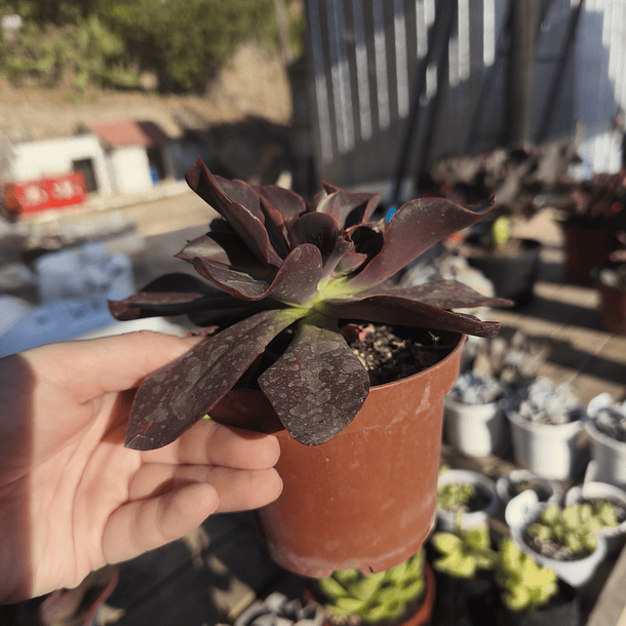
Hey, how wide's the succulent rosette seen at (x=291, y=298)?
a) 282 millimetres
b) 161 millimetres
b
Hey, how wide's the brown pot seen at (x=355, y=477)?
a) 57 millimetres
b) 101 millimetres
b
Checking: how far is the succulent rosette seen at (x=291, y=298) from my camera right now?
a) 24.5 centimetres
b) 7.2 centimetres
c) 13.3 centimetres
a
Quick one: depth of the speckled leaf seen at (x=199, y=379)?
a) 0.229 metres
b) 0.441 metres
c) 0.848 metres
a
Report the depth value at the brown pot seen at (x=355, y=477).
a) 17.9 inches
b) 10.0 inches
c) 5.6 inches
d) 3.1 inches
b
